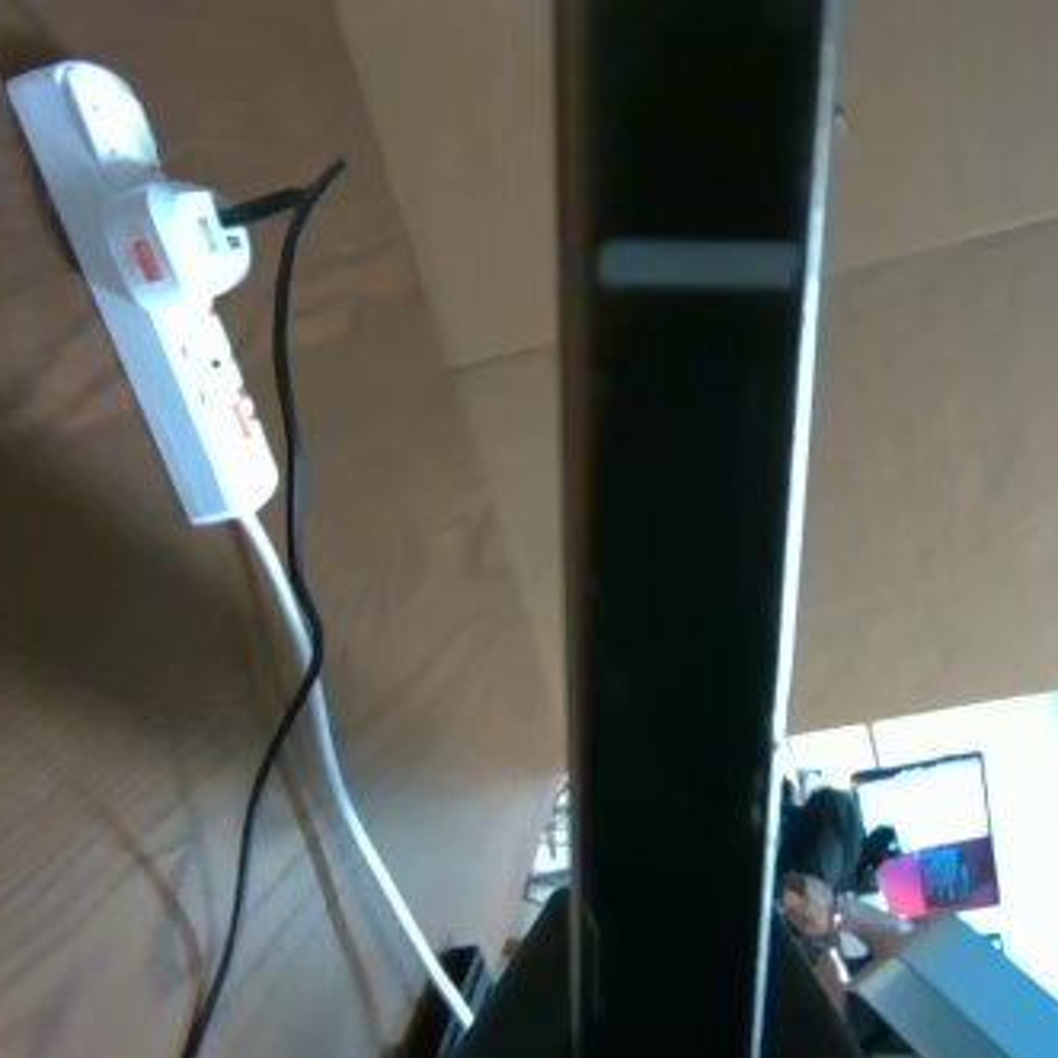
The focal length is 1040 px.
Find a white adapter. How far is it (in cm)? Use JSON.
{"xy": [161, 257], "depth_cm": 44.0}
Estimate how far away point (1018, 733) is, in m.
3.454
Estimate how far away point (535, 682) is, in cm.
98.8
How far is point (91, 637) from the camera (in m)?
0.420
